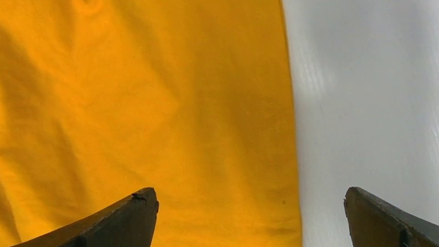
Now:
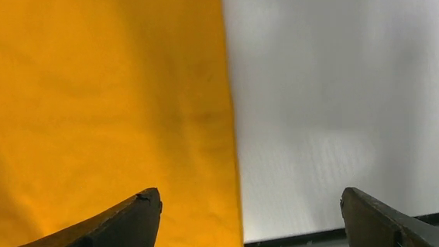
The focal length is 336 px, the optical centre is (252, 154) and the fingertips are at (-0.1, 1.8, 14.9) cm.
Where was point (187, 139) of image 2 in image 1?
out of view
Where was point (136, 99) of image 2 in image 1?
[221, 213]
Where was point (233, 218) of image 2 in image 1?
out of view
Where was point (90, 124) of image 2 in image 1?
[182, 229]
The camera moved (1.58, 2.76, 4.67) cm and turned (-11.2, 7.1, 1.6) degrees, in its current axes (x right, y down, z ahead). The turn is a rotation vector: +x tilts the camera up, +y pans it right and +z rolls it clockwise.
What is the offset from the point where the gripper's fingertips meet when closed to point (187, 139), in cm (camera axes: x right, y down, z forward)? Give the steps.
In image 1: out of view, so can't triangulate
Estimated depth ≈ 19.9 cm
Right of the camera = (x - centre x) * depth / focal length = (187 - 252) * 19.9 / 336 = -3.8 cm
Down from the camera = (y - centre y) * depth / focal length = (139 - 154) * 19.9 / 336 = -0.9 cm
Offset = (right, down, depth) - fingertips = (-3.8, -0.9, 19.9) - (-0.1, 1.8, 14.9) = (-3.7, -2.7, 5.0) cm
Between the fingers? no
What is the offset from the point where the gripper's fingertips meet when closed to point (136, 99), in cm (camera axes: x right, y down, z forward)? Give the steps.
In image 1: (221, 213)
Lens distortion: small
Corrected for the turn = (221, 213) rotated by (11.2, -7.1, -1.6) degrees = (180, 149)
Shift in y = 149 - 99 = 50 px
Pixels from centre = 149 - 154 = -5 px
Depth = (focal length * move down - pixels from centre * move ahead) / shift = (336 * 2.76 - (-5) * 4.67) / 50 = (927.36 - (-23.35)) / 50 = 950.71 / 50 = 19.0 cm
Right of the camera = (x - centre x) * depth / focal length = (136 - 252) * 19.0 / 336 = -6.6 cm
Down from the camera = (y - centre y) * depth / focal length = (99 - 154) * 19.0 / 336 = -3.1 cm
Offset = (right, down, depth) - fingertips = (-6.6, -3.1, 19.0) - (-0.1, 1.8, 14.9) = (-6.5, -4.9, 4.1) cm
Between the fingers? no
